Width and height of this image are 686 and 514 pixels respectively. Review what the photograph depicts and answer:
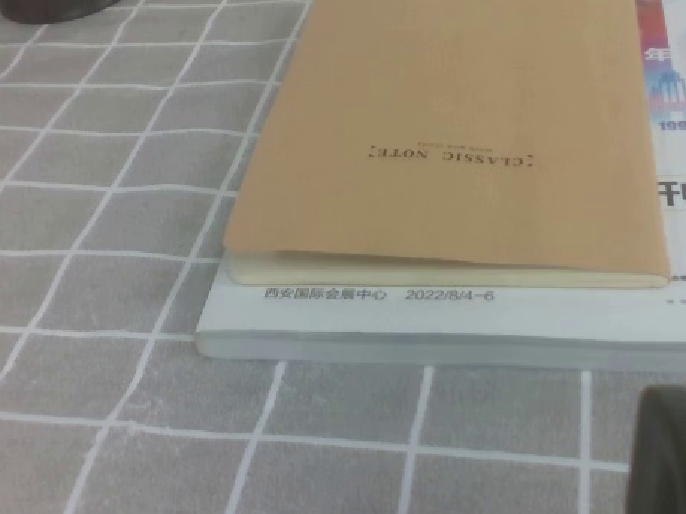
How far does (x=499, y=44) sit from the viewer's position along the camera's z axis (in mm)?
379

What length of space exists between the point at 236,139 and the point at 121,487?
0.173 meters

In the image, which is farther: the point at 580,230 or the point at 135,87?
the point at 135,87

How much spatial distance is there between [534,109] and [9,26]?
306 mm

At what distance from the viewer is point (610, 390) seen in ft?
0.878

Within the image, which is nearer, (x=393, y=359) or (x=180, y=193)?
(x=393, y=359)

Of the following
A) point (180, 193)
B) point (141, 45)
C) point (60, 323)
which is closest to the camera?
point (60, 323)

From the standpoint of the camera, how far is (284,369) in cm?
29.1

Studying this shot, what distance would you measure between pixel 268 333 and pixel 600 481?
0.364ft

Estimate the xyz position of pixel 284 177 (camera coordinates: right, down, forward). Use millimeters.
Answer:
(-21, -28, 320)

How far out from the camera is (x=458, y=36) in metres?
0.384

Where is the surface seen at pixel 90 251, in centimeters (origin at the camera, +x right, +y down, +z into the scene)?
(-9.6, -0.2, 34.8)

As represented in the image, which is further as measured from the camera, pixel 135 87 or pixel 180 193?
pixel 135 87

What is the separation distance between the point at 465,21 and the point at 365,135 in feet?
0.303

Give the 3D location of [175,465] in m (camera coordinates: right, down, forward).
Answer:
(-0.050, 0.062, 0.269)

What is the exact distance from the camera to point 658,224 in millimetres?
296

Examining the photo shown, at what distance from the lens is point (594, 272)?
11.11 inches

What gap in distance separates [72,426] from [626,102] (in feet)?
0.759

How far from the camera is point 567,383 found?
272 millimetres

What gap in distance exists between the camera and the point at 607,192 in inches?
12.11

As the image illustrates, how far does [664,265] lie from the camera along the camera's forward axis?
0.283 meters

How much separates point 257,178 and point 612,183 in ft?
0.404

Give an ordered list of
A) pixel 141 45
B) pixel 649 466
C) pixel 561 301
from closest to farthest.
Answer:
pixel 649 466 < pixel 561 301 < pixel 141 45
